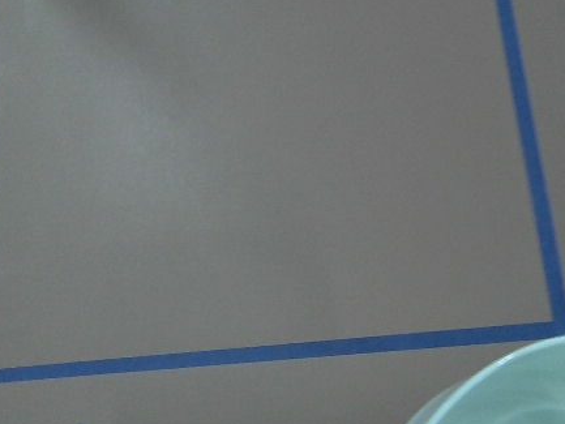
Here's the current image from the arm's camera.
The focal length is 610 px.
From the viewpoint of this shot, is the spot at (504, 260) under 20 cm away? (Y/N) N
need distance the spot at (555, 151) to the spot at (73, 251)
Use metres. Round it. 0.33 m
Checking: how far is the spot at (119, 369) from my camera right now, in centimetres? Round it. 41 cm
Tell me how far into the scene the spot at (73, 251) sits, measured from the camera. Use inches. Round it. 18 in
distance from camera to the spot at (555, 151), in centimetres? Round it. 36 cm
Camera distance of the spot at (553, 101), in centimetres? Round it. 36 cm
